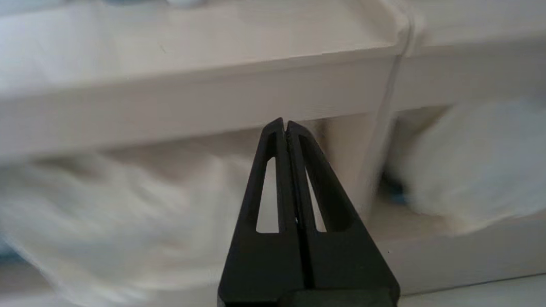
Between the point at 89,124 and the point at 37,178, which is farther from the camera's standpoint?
the point at 37,178

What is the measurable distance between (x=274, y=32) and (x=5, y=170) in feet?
1.975

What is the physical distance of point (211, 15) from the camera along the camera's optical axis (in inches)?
17.88

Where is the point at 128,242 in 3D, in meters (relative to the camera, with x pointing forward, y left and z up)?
(0.703, 0.309, -0.189)

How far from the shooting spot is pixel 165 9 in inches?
18.59

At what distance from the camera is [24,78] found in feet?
1.177

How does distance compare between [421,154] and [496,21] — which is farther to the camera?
[421,154]

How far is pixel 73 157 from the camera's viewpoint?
0.654 meters

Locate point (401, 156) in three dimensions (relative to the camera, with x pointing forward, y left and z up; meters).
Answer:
(0.748, -0.280, -0.005)

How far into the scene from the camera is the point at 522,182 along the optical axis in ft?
2.506

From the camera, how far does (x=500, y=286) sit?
1084mm

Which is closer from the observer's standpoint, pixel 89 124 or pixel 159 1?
pixel 89 124

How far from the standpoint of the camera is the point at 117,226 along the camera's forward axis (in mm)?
680

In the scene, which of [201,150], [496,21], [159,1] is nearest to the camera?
[496,21]

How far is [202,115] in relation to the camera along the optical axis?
1.355ft

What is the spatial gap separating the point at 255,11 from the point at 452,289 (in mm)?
1051

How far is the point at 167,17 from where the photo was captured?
1.486 feet

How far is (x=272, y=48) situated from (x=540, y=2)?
372 millimetres

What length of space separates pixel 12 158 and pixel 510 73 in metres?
0.654

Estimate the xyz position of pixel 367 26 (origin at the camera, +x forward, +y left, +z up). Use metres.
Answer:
(0.418, -0.117, 0.158)

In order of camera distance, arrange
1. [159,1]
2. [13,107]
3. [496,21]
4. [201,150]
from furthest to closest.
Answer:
[201,150]
[159,1]
[496,21]
[13,107]

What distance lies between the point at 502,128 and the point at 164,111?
2.123 ft

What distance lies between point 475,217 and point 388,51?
0.559 meters
